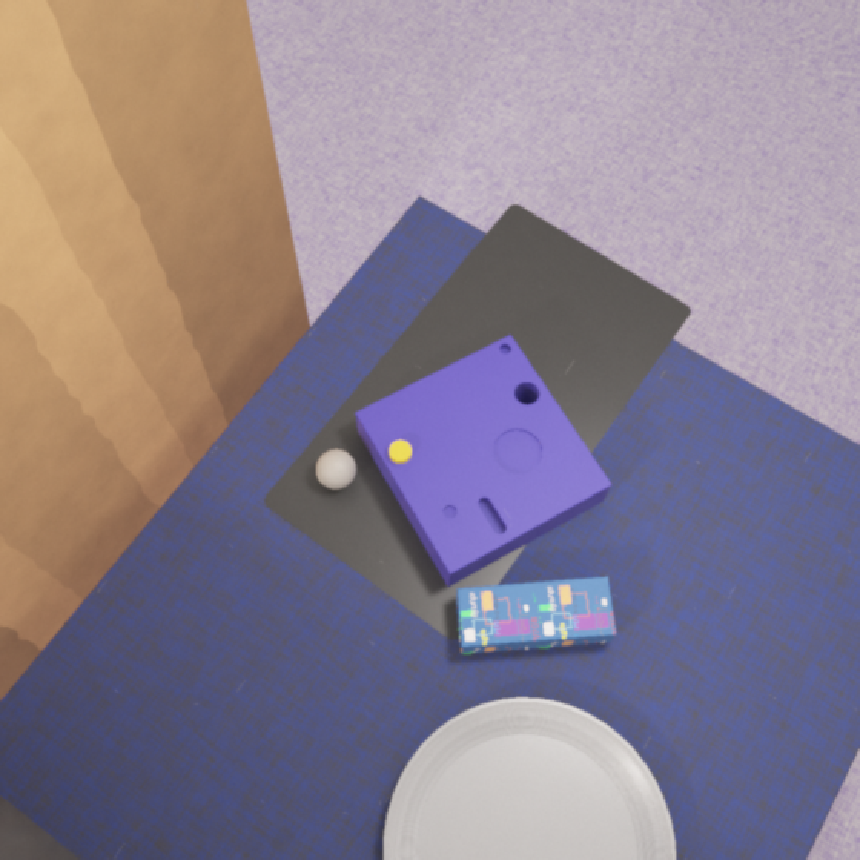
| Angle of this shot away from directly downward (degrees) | 23° |
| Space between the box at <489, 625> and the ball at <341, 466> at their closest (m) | 0.165 meters |
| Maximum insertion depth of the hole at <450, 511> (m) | 0.005 meters |
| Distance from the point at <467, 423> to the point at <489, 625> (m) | 0.215 meters |
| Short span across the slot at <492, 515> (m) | 0.014 meters |
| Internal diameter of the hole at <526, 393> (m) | 0.028 meters |
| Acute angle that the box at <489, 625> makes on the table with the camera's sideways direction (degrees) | 5° |
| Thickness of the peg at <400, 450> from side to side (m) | 0.023 meters |
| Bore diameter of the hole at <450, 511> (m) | 0.014 meters |
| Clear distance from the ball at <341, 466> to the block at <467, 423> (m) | 0.023 meters |
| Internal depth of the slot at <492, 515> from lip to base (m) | 0.014 meters |
